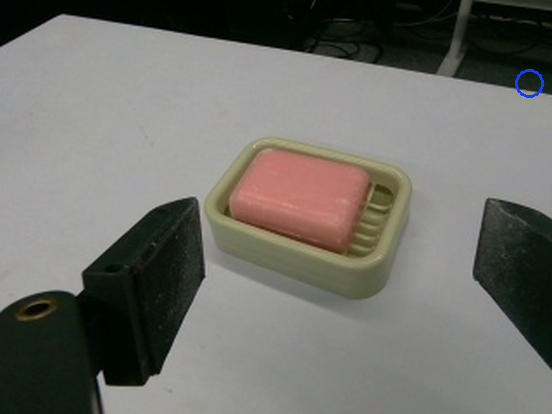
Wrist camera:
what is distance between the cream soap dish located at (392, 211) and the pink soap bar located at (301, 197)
About 2.2 in.
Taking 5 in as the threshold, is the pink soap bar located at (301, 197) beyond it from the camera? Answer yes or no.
Yes.
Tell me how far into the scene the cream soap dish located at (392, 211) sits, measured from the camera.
About 8.7 in.
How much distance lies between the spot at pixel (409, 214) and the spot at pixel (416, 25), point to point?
About 70.2 in.
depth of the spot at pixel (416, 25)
About 67.2 in.
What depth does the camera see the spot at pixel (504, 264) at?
About 3.3 in.
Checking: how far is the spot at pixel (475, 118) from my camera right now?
About 12.1 in.
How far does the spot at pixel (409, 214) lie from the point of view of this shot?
About 10.0 in.
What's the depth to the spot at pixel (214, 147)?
About 13.1 in.
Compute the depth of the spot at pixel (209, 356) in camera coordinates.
About 8.5 in.
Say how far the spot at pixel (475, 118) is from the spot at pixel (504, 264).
About 10.6 in.
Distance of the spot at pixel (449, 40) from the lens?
About 63.9 in.
